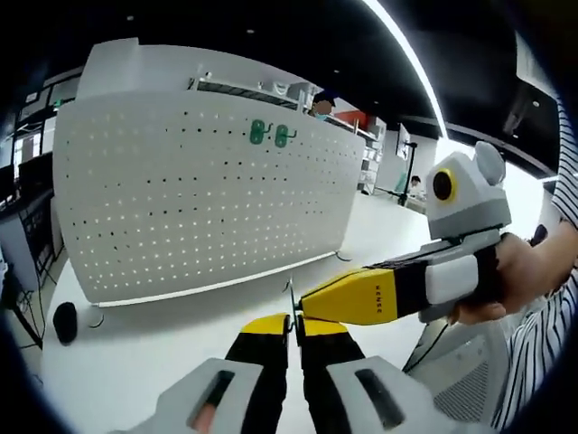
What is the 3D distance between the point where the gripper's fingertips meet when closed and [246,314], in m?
0.25

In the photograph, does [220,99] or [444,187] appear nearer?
[444,187]

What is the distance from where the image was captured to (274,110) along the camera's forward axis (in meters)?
0.31

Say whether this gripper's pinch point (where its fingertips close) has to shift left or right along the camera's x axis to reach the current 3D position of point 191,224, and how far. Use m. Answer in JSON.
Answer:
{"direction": "left", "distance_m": 0.167}

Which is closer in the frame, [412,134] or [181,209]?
[181,209]

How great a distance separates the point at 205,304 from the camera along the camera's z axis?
325 mm

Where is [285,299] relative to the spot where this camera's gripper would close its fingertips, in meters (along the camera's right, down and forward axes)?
(-0.008, 0.112, 0.260)

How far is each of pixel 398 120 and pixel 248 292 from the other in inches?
207.56

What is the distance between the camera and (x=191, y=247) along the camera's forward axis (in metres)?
0.31

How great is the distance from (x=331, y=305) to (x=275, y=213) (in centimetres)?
32.5

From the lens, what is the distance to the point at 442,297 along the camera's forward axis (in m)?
0.07

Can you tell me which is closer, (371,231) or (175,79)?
(371,231)

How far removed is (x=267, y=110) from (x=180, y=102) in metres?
0.15

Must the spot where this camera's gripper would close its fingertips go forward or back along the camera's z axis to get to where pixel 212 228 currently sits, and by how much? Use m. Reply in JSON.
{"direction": "forward", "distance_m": 0.201}

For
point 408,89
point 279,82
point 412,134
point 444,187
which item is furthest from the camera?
point 412,134

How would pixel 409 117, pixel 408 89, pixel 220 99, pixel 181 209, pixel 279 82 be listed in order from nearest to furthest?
pixel 220 99
pixel 181 209
pixel 279 82
pixel 408 89
pixel 409 117

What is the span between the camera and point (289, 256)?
1.582 ft

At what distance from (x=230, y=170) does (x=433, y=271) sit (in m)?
0.31

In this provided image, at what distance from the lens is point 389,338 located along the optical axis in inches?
11.58

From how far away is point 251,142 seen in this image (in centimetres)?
30.8

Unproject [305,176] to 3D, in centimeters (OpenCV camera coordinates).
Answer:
(3.2, -10.2, 41.4)

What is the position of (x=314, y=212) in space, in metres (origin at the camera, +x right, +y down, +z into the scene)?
(0.059, -0.027, 0.477)

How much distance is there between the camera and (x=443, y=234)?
0.393ft

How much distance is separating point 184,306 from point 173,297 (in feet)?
0.11

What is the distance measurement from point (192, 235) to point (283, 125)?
0.858 ft

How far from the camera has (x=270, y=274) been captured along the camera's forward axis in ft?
1.51

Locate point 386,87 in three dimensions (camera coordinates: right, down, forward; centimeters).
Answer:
(180.6, -257.5, 262.0)
